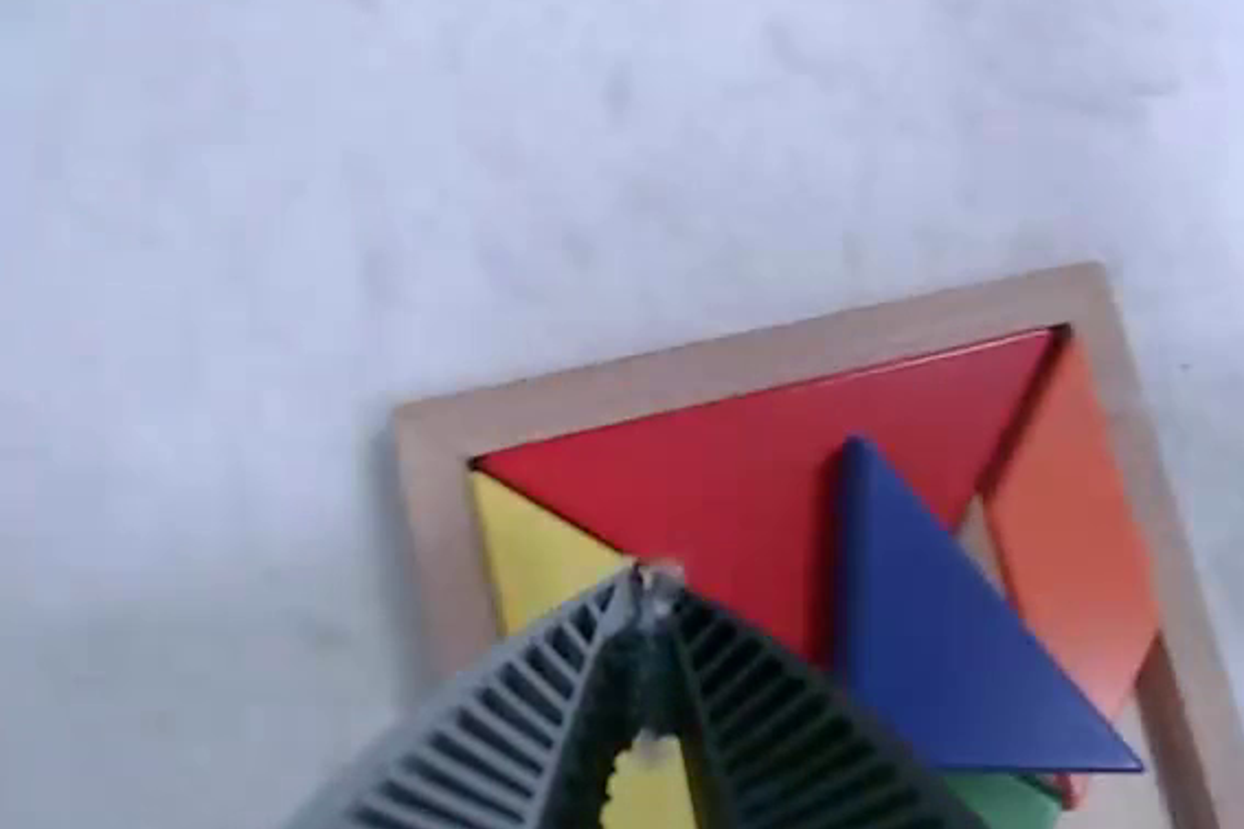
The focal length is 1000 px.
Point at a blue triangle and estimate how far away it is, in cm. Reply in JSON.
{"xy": [937, 656], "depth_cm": 13.8}
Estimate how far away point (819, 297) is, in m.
0.156
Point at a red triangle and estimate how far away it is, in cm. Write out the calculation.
Pixel: (718, 490)
Edge pixels: (763, 393), (822, 658)
Apparent size = sqrt((822 - 763)**2 + (658 - 393)**2) = 271 px
Actual size ~ 3.8 cm
Depth = focal length * actual size / apparent size = 1000 * 3.8 / 271 = 14.0 cm
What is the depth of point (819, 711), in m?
0.101
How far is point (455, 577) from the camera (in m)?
0.131
